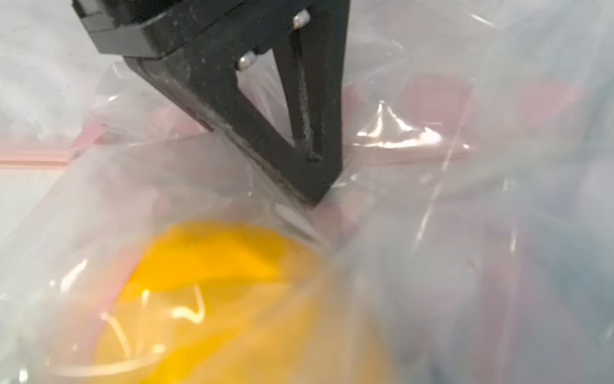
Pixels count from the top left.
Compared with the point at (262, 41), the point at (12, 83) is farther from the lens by 65 millimeters.
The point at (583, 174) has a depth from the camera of 196 millimeters.
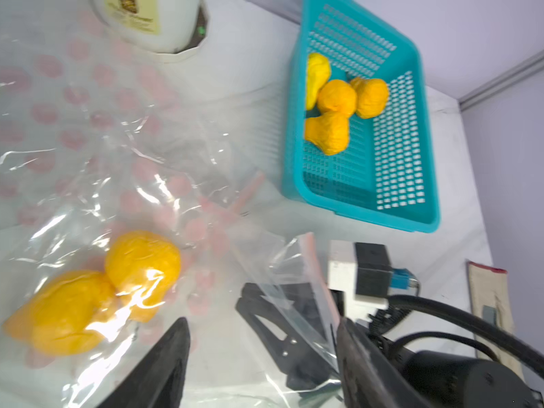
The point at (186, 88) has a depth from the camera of 342 millimeters.
